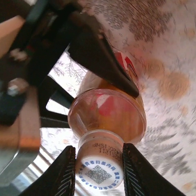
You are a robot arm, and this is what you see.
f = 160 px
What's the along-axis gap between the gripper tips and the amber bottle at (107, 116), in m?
0.032 meters
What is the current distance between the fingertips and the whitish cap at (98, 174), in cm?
1.4 centimeters
